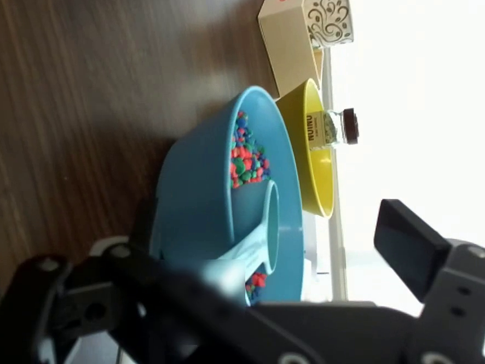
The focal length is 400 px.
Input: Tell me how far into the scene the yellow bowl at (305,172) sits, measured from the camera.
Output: 16.7 inches.
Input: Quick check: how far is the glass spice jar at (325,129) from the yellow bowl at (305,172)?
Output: 2.8 inches.
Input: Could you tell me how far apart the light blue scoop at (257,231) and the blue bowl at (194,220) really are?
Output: 1.4 inches.
